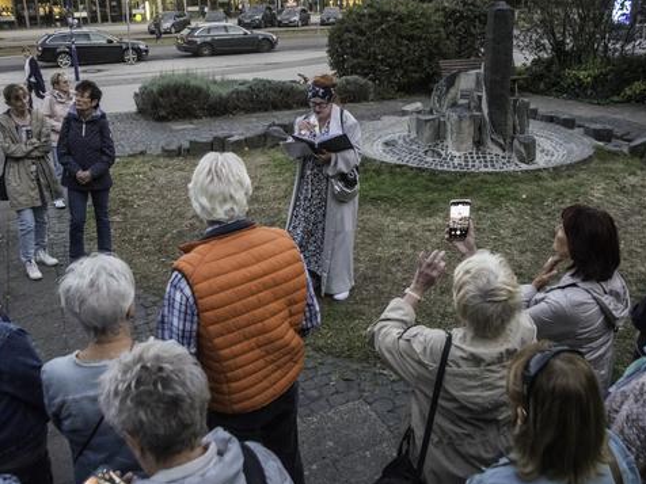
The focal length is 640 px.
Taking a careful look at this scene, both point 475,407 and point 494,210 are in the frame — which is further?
point 494,210

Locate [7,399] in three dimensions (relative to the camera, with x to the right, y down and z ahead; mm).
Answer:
(-1210, 604, 2453)

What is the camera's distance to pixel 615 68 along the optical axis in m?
15.1

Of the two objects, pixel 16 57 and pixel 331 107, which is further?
pixel 16 57

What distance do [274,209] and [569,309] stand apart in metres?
5.21

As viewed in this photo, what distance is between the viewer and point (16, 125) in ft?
20.1

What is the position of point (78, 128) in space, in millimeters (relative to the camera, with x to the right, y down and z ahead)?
(-2271, -1056, 5916)

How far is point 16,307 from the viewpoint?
18.6ft

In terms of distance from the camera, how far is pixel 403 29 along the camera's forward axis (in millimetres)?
14789

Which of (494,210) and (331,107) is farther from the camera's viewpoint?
(494,210)

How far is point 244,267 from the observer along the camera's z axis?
2.70 meters

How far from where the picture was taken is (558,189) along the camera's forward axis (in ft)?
26.8

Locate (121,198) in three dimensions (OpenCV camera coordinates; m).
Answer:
(-2.66, -0.57, 8.45)

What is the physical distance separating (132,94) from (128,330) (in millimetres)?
15979

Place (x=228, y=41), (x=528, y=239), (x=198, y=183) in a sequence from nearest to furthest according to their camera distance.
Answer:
(x=198, y=183) → (x=528, y=239) → (x=228, y=41)

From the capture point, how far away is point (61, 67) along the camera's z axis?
23760 millimetres

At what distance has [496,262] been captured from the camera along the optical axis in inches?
94.0

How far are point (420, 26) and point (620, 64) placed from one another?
4813 millimetres

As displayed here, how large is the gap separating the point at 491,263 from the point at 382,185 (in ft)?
20.0

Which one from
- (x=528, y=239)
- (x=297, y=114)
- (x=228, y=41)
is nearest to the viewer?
(x=528, y=239)

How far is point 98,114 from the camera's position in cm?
605

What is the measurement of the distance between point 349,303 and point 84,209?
274 centimetres

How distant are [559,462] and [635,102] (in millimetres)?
14834
